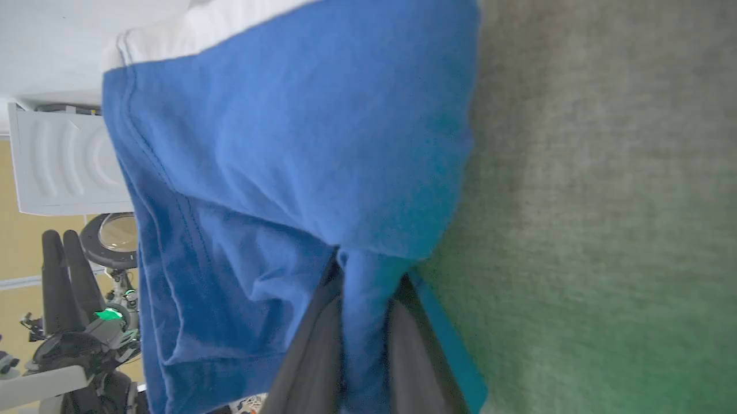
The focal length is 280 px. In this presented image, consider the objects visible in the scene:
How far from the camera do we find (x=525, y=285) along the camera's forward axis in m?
0.078

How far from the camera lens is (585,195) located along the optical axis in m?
0.065

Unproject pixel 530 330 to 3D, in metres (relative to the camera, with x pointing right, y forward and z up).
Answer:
(0.046, 0.079, -0.035)

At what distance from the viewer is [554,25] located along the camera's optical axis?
0.063m

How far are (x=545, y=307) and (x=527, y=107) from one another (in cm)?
5.3

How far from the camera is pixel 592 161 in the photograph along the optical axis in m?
0.063

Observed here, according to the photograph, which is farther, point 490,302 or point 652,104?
point 490,302

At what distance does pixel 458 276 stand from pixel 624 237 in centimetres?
4.4

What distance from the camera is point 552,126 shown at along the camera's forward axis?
6.7 cm

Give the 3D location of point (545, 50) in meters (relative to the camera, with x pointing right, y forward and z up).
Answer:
(0.042, 0.065, 0.037)

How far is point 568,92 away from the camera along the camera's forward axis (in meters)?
0.064

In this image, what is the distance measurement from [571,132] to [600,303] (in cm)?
4.1

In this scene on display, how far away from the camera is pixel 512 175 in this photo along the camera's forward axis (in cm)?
7.6

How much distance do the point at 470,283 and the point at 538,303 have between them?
19mm

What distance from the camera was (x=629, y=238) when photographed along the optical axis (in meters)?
0.060

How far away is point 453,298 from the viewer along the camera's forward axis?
9.4 centimetres

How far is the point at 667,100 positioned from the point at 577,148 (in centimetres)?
1.7

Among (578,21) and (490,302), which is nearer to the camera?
(578,21)

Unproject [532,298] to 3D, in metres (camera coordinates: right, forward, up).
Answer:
(0.046, 0.077, -0.025)

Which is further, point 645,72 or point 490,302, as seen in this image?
point 490,302

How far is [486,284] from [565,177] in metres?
0.038
